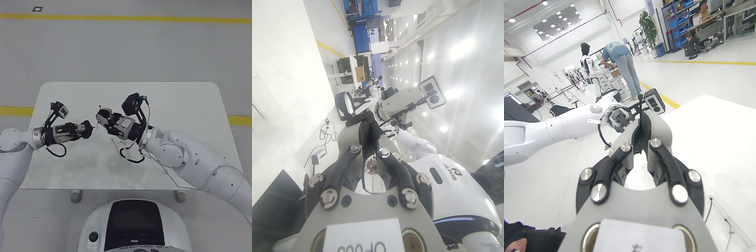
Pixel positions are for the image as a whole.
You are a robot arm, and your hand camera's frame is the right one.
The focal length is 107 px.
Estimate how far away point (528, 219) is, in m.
1.279
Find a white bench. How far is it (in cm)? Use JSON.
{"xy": [717, 142], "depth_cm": 39.0}
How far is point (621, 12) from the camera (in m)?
4.839
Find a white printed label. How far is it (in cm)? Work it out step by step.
Location: (640, 236)
Opposite edges: (597, 235), (683, 235)
Apparent span = 683 - 597 = 86 px
Actual span: about 3.6 cm
Depth = focal length * actual span / apparent span = 107 * 3.6 / 86 = 4.5 cm
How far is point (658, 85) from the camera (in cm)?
273.9
